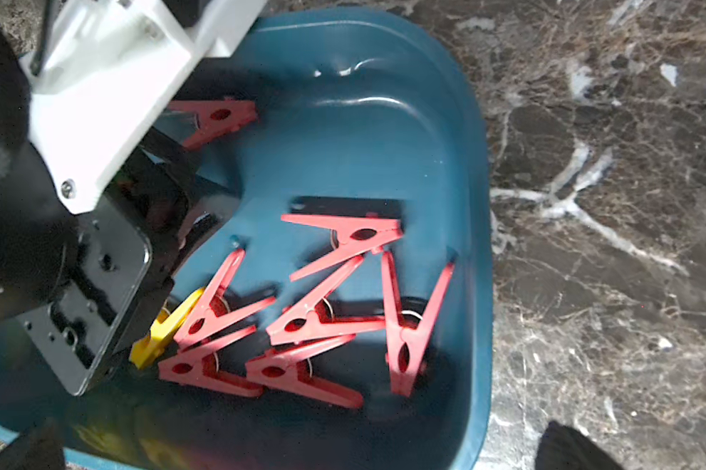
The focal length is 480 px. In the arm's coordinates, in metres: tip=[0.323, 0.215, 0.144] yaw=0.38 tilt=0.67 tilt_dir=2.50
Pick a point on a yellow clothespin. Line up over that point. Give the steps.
Yellow clothespin: at (144, 359)
Going straight down, the gripper lands at: (406, 324)
Offset right in the image: about -0.136 m
Offset up in the image: about -0.028 m
Image right, in the arm's axes = (cos(yaw), sin(yaw)) = (cos(0.38), sin(0.38)) = (0.929, 0.371)
Image up, in the arm's axes = (-sin(yaw), cos(yaw)) = (-0.371, 0.929)
Move = offset right * image right + offset up * image up = -0.136 * (0.929, 0.371) + (-0.028) * (-0.371, 0.929) = (-0.116, -0.076) m
New position = tip + move = (0.323, 0.215) + (-0.116, -0.076) = (0.207, 0.139) m
Length of the move = sqrt((-0.116)^2 + (-0.076)^2) = 0.139 m
Lined up before the move (within 0.02 m)? 0.139 >= 0.02, so no
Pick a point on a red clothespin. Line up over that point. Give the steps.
Red clothespin: at (282, 371)
Going straight down, the gripper lands at: (406, 324)
Offset right in the image: about -0.059 m
Offset up in the image: about -0.026 m
Image right, in the arm's axes = (cos(yaw), sin(yaw)) = (cos(0.38), sin(0.38)) = (0.929, 0.371)
Image up, in the arm's axes = (-sin(yaw), cos(yaw)) = (-0.371, 0.929)
Move = offset right * image right + offset up * image up = -0.059 * (0.929, 0.371) + (-0.026) * (-0.371, 0.929) = (-0.045, -0.046) m
New position = tip + move = (0.323, 0.215) + (-0.045, -0.046) = (0.278, 0.169) m
Length of the move = sqrt((-0.045)^2 + (-0.046)^2) = 0.064 m
Lined up before the move (within 0.02 m)? 0.064 >= 0.02, so no
